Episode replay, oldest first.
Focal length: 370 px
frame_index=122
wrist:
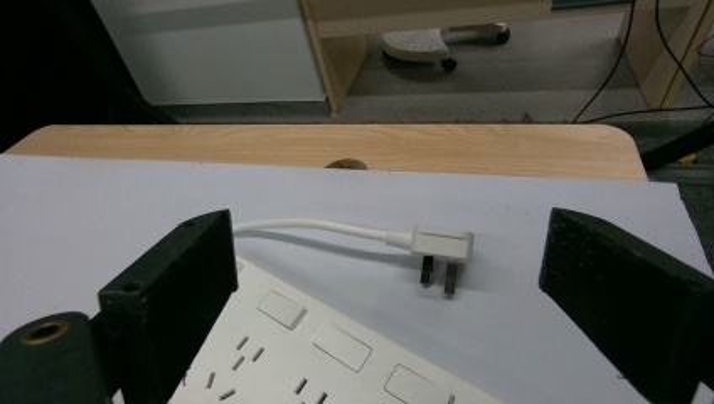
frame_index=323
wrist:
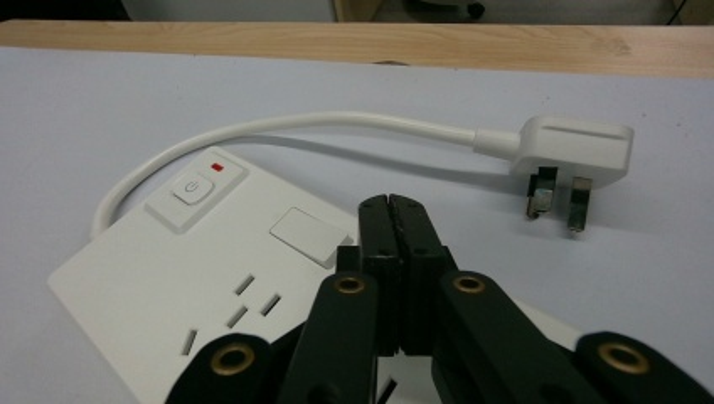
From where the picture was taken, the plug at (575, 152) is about 5.0in away.
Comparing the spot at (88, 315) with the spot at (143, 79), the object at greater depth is the spot at (143, 79).
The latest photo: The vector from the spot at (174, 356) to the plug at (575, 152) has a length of 5.8in.
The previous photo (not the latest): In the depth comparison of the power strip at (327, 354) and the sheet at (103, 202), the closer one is the power strip.
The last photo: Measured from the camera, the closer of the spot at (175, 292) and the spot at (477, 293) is the spot at (477, 293).
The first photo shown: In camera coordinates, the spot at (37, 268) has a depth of 12.3in.
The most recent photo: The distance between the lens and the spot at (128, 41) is 14.7in.
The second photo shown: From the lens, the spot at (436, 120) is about 7.7in away.
